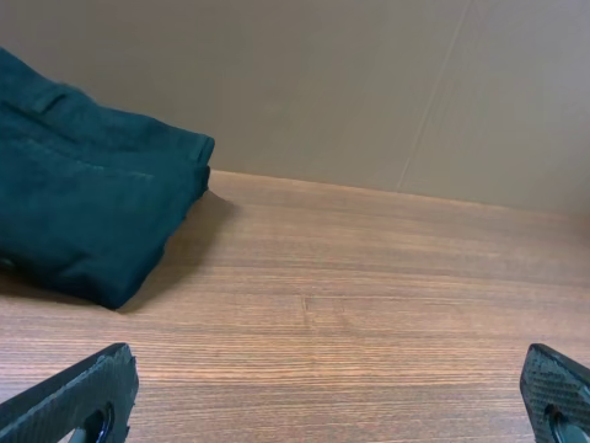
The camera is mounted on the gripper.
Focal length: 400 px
(1) What's the spacing between the jaw tips and the dark garment at [74, 179], in cm? Format: JSON
Solution: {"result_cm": 34.9}
